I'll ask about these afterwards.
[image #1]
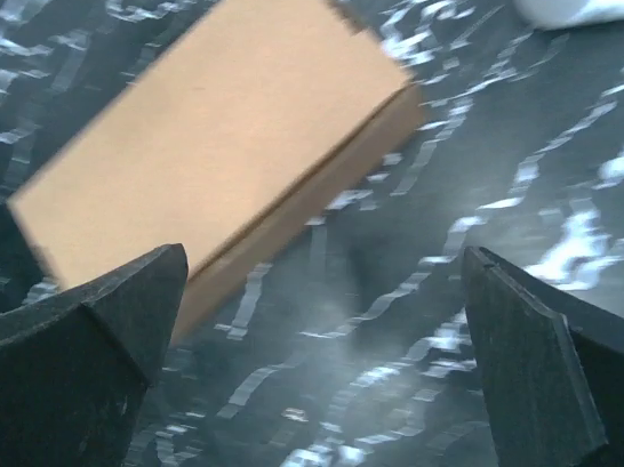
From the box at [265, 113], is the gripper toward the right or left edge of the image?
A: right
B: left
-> A
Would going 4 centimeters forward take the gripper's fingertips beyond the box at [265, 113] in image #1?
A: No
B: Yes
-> A
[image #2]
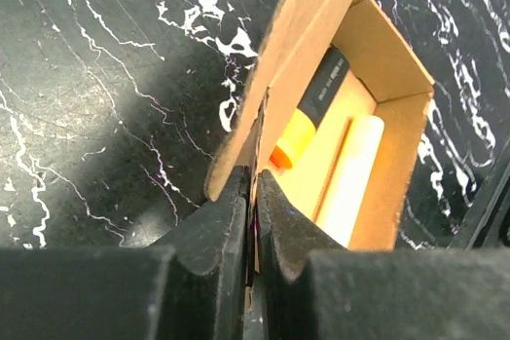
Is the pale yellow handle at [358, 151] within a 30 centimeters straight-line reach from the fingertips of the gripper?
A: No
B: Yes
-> B
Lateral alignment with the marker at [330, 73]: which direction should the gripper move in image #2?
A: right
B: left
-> A
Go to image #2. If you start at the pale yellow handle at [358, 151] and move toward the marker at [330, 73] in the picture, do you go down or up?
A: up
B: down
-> A
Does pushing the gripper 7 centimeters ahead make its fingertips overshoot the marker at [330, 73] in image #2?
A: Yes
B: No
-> B
